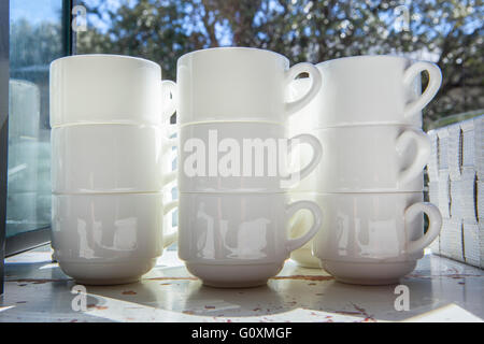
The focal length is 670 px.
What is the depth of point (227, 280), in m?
0.498
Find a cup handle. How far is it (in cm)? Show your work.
Position in the image: (420, 153)
Opposite edges: (411, 180), (416, 130)
Apparent size = sqrt((416 - 411)^2 + (180 - 130)^2) = 50 px
Real size: about 3.7 cm
Depth = focal length * real size / apparent size = 670 * 3.7 / 50 = 49.6 cm
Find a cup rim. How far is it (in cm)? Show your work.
Position in the image: (233, 48)
Opposite edges: (182, 55), (288, 59)
Apparent size = sqrt((288 - 182)^2 + (59 - 55)^2) = 106 px
Real size: about 7.9 cm
Depth = focal length * real size / apparent size = 670 * 7.9 / 106 = 49.9 cm
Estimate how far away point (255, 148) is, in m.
0.493
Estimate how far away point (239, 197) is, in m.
0.494
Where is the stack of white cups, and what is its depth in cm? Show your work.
Position in the image: (238, 163)
Opposite edges: (238, 47), (238, 286)
Apparent size = 286 - 47 = 239 px
Real size: about 17.6 cm
Depth = focal length * real size / apparent size = 670 * 17.6 / 239 = 49.3 cm
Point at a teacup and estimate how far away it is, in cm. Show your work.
Position in the image: (239, 85)
Opposite edges: (178, 86), (321, 83)
Apparent size = sqrt((321 - 178)^2 + (86 - 83)^2) = 143 px
Real size: about 10.6 cm
Depth = focal length * real size / apparent size = 670 * 10.6 / 143 = 49.7 cm
